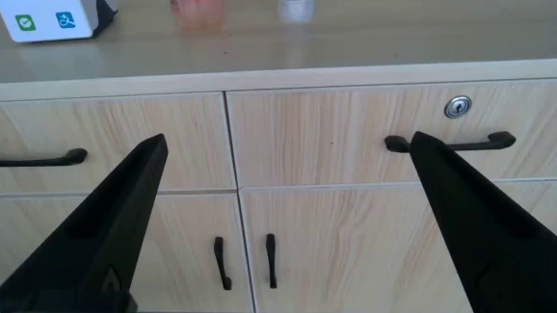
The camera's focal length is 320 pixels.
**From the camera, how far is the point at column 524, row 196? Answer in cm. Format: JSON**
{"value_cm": 43.6}

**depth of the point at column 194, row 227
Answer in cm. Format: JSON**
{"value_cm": 43.2}

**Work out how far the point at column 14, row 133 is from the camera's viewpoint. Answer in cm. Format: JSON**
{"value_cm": 31.6}

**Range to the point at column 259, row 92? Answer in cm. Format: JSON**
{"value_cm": 29.0}

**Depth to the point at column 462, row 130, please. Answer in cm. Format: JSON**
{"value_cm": 34.1}

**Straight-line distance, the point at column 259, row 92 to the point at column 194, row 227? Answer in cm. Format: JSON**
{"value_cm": 23.3}

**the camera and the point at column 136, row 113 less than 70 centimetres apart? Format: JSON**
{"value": true}

